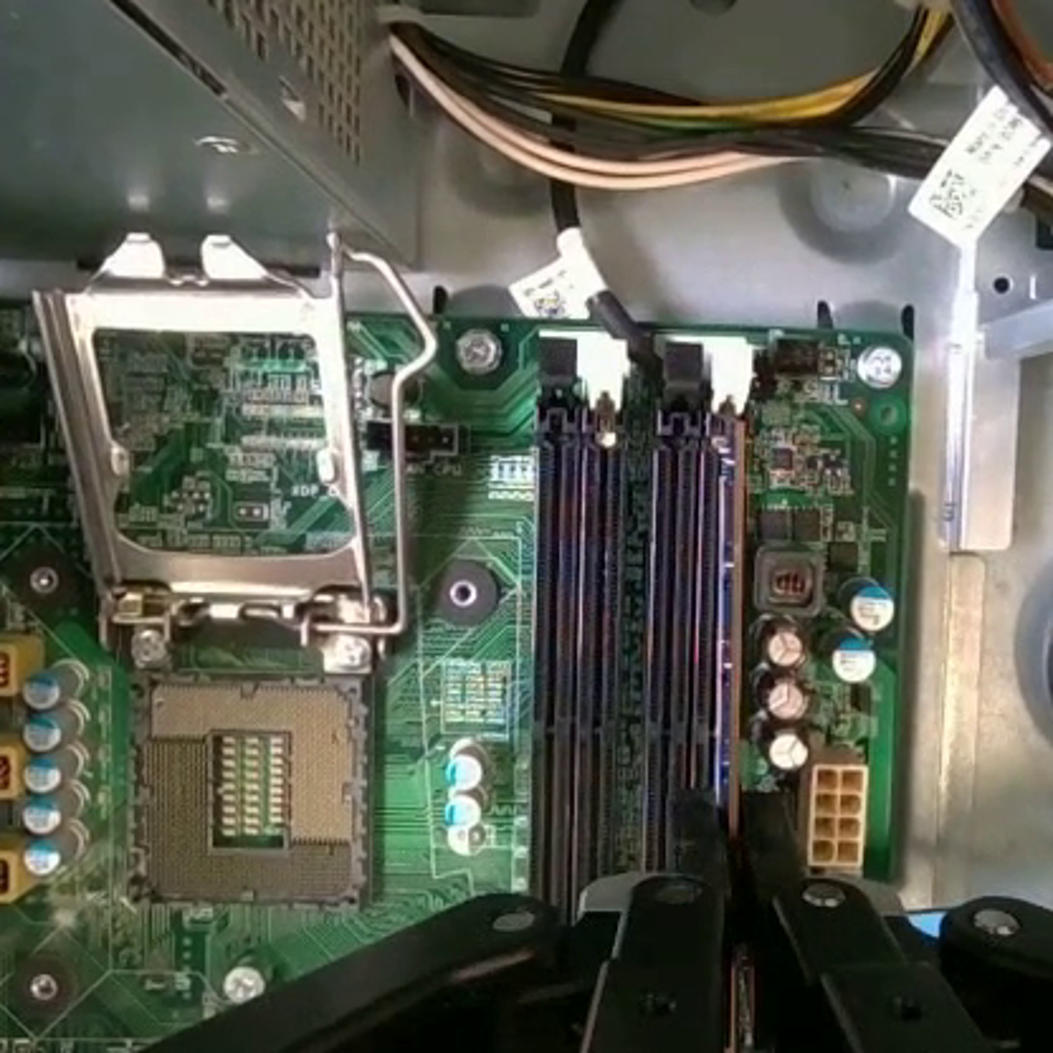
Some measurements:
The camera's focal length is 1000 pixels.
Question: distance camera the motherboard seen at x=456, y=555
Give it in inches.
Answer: 7.1in.

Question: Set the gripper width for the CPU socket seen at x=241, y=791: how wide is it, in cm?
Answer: 4.0cm.

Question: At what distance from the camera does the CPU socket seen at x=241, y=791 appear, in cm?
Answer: 18.0cm.

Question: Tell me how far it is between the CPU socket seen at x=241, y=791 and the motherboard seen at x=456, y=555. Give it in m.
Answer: 0.058m.

